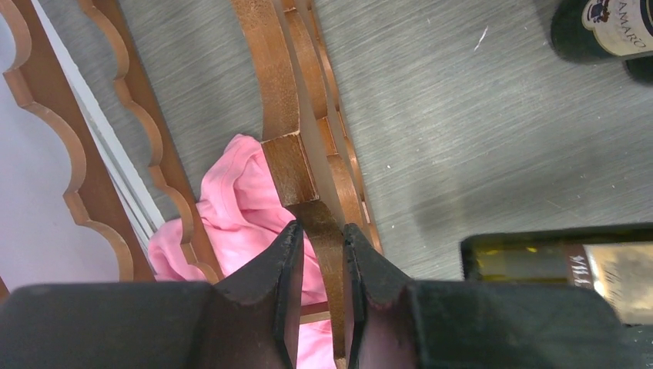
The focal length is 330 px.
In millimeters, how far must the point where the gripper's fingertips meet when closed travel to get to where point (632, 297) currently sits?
228

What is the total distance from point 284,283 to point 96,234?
45.7 centimetres

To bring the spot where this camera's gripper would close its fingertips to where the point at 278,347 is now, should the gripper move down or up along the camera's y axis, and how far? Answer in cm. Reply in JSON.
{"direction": "down", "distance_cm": 1.7}

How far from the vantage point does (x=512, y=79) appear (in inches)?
13.43

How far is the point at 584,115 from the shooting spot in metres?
0.341

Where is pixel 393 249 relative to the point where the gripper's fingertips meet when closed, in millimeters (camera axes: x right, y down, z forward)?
(84, 59, 257)

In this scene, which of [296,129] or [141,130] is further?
[141,130]

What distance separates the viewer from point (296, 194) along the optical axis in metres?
0.134

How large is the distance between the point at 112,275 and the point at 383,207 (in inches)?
14.55

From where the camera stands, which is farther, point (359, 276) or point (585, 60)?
point (585, 60)

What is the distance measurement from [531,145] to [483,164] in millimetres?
52

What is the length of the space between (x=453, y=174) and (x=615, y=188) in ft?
0.562

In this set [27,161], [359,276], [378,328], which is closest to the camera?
[378,328]

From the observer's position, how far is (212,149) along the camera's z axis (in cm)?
40.1

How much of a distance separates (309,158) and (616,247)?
24.1 centimetres

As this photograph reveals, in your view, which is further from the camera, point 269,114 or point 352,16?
point 352,16

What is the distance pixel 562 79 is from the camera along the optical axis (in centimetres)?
33.5

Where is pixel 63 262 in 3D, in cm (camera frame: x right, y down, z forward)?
(-31.9, 9.2, 40.0)

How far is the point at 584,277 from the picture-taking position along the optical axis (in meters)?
0.235

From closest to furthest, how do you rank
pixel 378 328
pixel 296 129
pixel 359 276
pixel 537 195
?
pixel 378 328 < pixel 359 276 < pixel 296 129 < pixel 537 195

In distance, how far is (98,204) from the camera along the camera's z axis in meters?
0.277

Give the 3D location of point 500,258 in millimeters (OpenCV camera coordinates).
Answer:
(139, 57, 263)

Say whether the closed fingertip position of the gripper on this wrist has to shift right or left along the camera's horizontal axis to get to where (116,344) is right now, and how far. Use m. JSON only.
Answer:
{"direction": "left", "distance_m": 0.017}

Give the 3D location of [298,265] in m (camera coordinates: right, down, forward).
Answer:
(-0.009, 0.026, 0.111)

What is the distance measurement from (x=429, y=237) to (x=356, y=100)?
0.183 metres

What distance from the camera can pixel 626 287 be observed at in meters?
0.223

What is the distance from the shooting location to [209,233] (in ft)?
1.352
